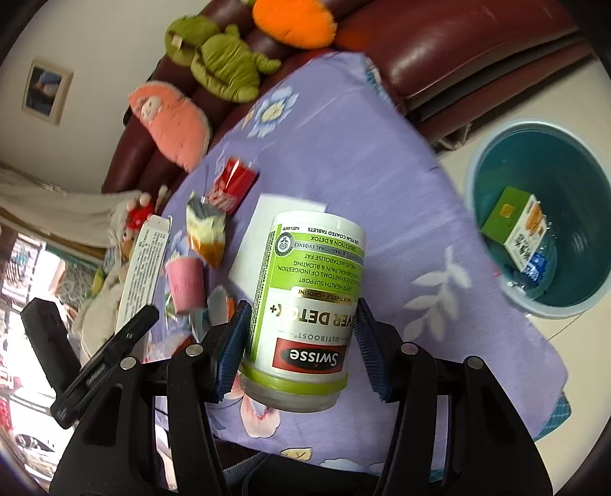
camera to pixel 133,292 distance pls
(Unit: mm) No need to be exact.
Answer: 181 millimetres
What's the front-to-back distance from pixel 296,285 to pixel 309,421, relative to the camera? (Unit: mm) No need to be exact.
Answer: 88 millimetres
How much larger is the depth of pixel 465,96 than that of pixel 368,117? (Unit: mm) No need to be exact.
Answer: 160 millimetres
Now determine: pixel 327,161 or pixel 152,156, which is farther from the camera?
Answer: Pixel 152,156
